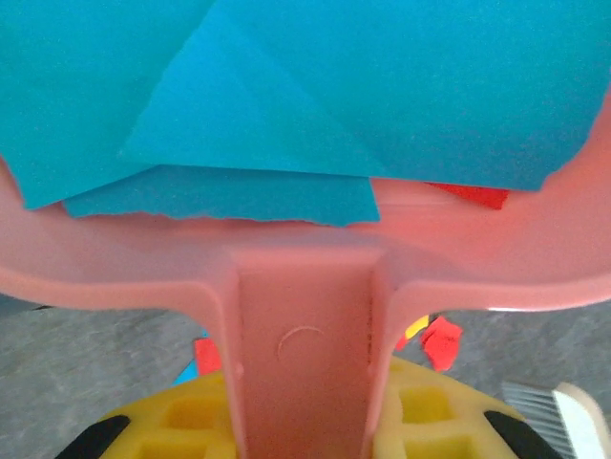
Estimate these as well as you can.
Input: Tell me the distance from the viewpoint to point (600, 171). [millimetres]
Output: Depth: 68 millimetres.
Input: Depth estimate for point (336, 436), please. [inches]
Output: Point (336, 436) sits about 2.7 inches away.
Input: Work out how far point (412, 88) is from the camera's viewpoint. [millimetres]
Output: Around 72 millimetres.
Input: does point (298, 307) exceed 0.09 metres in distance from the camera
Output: No.
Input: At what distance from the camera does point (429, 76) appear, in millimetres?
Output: Around 71 millimetres.
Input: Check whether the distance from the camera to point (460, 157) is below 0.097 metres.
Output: Yes.
